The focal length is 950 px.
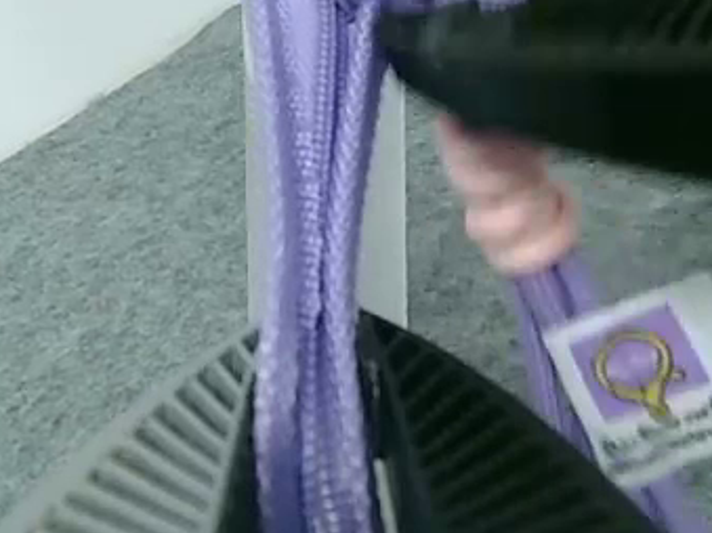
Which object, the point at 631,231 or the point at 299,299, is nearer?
the point at 299,299

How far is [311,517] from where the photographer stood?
0.341ft

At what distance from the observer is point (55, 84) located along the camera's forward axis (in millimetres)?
538

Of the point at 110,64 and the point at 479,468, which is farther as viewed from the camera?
the point at 110,64

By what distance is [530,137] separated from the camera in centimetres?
10.3

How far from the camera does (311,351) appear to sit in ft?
0.36

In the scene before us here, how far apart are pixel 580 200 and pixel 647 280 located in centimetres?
5.2

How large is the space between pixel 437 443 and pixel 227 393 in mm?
25

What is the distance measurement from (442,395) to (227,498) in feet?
0.09

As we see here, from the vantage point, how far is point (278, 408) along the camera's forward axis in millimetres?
104

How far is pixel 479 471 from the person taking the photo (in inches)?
3.80

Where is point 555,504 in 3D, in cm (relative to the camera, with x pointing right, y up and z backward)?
(1.9, -2.2, -9.1)

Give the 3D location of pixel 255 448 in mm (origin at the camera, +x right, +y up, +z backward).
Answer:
(-11, -20, -105)

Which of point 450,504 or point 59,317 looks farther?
point 59,317

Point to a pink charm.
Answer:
[517,215]

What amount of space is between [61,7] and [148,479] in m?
0.48

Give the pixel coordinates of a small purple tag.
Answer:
(654, 380)

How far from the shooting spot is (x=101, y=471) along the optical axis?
99mm

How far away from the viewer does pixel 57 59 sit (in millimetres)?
532
